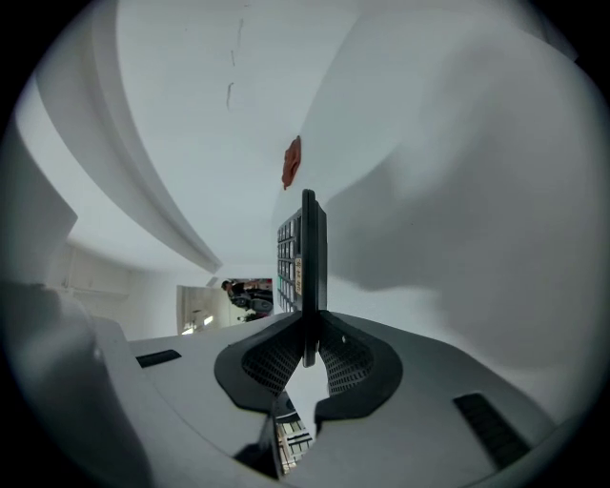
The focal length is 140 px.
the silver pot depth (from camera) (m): Not in view
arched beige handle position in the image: Arched beige handle not found
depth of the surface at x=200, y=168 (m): 0.453
